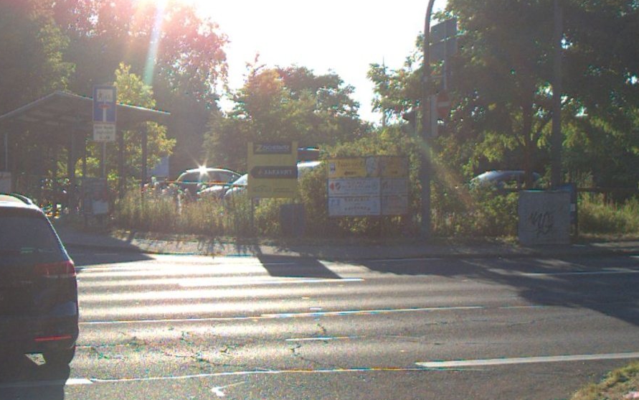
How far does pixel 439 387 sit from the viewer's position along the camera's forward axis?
9.51m

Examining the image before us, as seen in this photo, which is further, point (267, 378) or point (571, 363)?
point (571, 363)

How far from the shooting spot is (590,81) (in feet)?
91.6

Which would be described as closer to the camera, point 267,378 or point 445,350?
point 267,378

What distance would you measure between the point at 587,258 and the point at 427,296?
8.68 m

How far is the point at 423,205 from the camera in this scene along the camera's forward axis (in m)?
28.3

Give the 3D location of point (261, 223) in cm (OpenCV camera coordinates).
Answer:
(-142, 55, 2822)

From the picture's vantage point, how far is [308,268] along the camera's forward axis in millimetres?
21433

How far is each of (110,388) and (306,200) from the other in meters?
18.6

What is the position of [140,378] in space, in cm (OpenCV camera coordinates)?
(-150, 143, 964)

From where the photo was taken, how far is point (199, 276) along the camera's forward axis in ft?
65.2

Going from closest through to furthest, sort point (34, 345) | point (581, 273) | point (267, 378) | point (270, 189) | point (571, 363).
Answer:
1. point (34, 345)
2. point (267, 378)
3. point (571, 363)
4. point (581, 273)
5. point (270, 189)

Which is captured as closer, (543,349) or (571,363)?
(571,363)

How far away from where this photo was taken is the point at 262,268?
70.4 feet

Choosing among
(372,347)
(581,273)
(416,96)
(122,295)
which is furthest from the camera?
(416,96)

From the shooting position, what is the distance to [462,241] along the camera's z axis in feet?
87.0

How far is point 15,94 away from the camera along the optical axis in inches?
2455

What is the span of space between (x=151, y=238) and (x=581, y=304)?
1335cm

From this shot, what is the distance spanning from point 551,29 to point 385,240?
19.8 ft

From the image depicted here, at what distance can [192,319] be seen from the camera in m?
14.0

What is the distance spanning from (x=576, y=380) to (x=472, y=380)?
88cm

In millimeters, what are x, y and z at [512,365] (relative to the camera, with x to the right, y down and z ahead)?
(1729, 1420, 10787)

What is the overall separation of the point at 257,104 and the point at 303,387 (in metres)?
68.9
